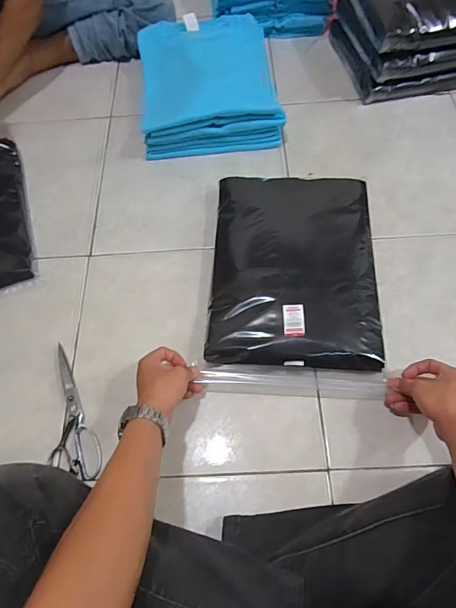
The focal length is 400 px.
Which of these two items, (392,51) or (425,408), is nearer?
(425,408)

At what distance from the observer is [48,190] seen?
2.714 ft

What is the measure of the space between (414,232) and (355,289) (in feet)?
0.61

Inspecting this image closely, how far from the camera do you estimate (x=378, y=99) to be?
891 millimetres

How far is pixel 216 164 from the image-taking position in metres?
0.83

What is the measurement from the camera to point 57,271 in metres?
0.74

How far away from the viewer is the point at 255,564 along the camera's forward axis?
0.46 metres

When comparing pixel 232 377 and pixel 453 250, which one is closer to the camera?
pixel 232 377

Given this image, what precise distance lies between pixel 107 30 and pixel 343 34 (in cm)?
55.5

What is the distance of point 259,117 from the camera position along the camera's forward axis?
810 millimetres

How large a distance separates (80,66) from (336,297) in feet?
2.88

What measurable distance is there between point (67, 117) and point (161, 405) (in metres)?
0.77

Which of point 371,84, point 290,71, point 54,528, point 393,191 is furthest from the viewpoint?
point 290,71

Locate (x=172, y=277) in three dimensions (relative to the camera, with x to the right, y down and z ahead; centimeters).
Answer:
(-10.3, -4.8, 74.1)

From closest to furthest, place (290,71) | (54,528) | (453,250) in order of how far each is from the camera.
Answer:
(54,528), (453,250), (290,71)

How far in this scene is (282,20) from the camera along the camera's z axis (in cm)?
99.3

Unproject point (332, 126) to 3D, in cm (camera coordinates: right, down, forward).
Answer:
(22.8, -38.7, 87.8)

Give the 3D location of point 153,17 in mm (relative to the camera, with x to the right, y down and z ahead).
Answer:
(-173, -662, 929)

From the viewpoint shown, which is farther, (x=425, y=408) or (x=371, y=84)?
(x=371, y=84)

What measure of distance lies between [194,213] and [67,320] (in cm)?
31.1

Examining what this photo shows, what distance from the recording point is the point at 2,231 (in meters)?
0.77

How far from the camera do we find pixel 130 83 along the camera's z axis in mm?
967

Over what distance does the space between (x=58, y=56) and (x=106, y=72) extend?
0.382 feet
